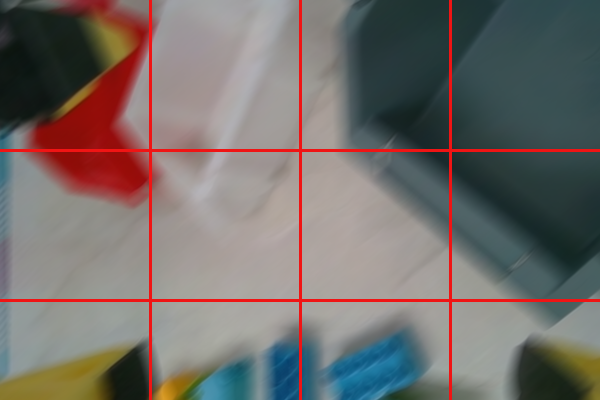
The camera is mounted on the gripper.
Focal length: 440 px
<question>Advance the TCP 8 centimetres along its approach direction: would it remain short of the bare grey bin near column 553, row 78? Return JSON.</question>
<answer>{"answer": true}</answer>
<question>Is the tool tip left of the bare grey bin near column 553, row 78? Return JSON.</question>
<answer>{"answer": true}</answer>
